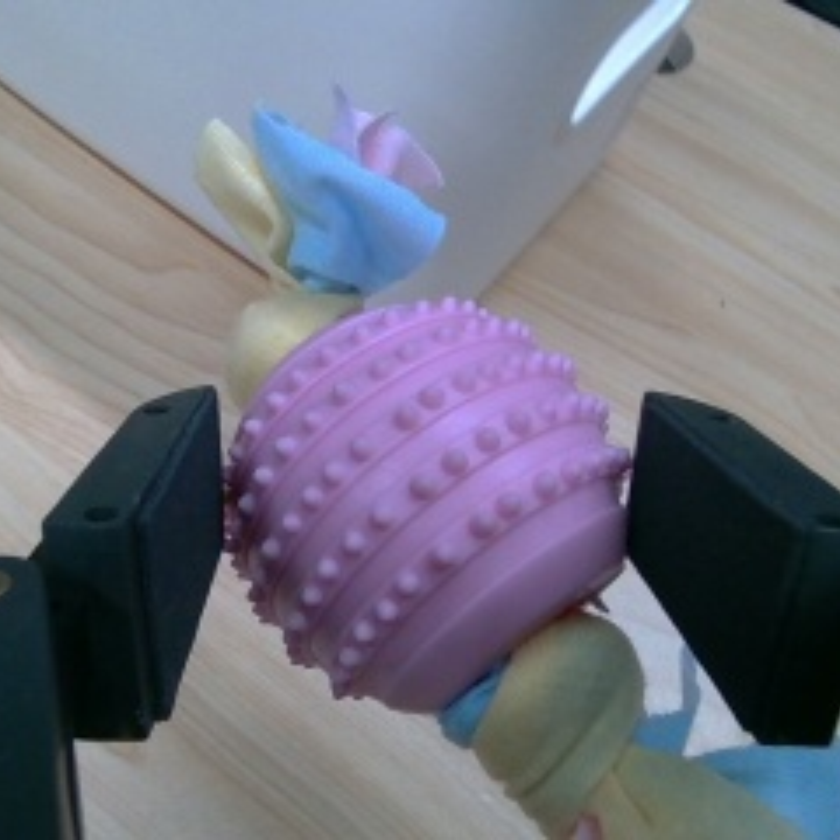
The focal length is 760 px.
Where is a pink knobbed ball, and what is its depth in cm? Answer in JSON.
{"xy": [425, 470], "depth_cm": 8.8}
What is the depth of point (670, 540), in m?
0.09
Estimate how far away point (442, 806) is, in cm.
20.3
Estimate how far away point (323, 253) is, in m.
0.12
